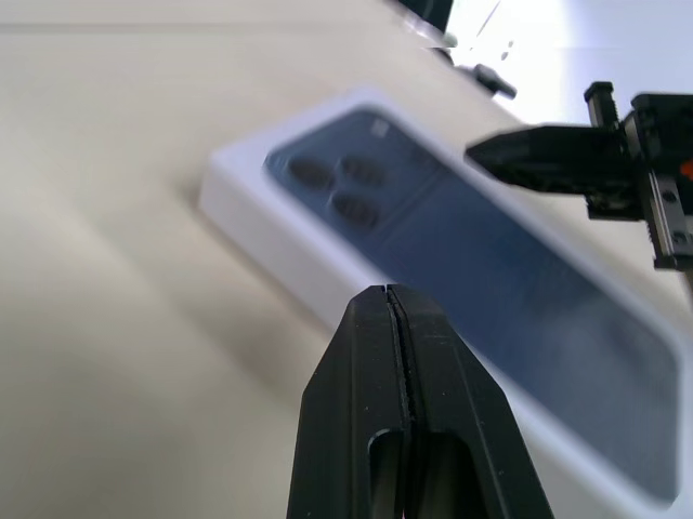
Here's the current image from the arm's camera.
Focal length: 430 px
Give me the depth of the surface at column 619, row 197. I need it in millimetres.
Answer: 206 mm
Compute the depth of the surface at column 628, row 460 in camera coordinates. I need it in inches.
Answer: 4.7 in
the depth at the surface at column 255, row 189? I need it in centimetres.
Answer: 13.0 cm
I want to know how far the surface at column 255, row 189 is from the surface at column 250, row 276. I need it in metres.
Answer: 0.036 m
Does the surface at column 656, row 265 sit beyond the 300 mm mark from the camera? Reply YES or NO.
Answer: NO
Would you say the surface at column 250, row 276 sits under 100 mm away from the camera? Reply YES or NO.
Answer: NO
